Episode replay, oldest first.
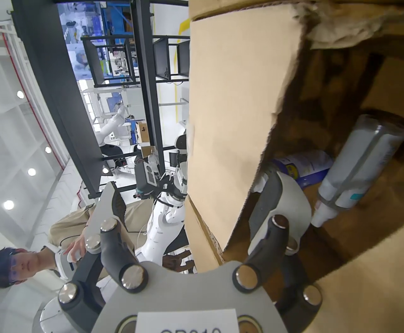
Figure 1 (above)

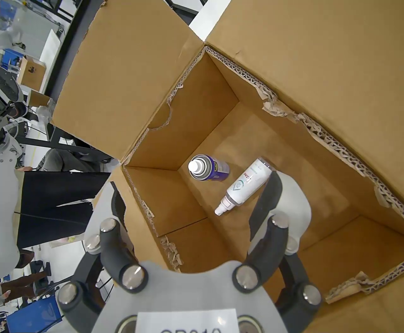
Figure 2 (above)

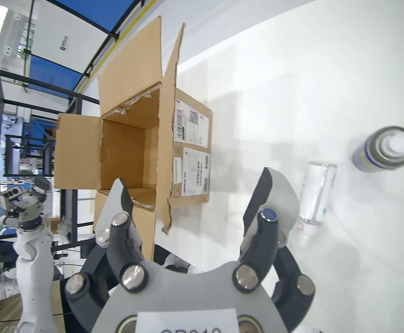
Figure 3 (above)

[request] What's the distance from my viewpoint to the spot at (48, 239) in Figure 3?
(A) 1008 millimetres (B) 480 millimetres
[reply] (B) 480 millimetres
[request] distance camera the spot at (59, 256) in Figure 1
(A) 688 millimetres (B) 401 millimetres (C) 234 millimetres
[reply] (A) 688 millimetres
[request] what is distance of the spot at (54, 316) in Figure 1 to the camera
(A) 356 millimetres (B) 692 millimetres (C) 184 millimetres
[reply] (A) 356 millimetres
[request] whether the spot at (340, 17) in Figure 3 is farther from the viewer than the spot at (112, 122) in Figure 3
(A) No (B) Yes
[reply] (A) No
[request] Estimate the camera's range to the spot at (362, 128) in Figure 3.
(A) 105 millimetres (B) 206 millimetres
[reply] (B) 206 millimetres
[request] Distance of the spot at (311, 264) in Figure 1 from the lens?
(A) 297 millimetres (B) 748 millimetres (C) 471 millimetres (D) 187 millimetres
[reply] (D) 187 millimetres
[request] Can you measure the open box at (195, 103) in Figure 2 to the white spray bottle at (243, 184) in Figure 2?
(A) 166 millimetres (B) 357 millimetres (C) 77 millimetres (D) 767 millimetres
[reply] (A) 166 millimetres
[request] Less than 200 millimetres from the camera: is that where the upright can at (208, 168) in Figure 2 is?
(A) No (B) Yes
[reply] (A) No
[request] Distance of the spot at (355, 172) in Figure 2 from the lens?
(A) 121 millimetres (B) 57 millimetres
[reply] (A) 121 millimetres
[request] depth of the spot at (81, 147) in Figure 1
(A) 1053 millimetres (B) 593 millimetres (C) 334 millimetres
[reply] (B) 593 millimetres
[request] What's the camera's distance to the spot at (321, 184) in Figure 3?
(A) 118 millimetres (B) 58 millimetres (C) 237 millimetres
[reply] (C) 237 millimetres
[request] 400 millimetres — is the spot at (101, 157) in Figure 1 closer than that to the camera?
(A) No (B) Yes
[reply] (A) No
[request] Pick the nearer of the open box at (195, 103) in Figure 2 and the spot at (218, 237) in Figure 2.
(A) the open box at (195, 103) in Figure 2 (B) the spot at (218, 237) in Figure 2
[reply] (A) the open box at (195, 103) in Figure 2
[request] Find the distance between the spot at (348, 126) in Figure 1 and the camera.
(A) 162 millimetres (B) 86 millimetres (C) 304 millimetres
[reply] (A) 162 millimetres
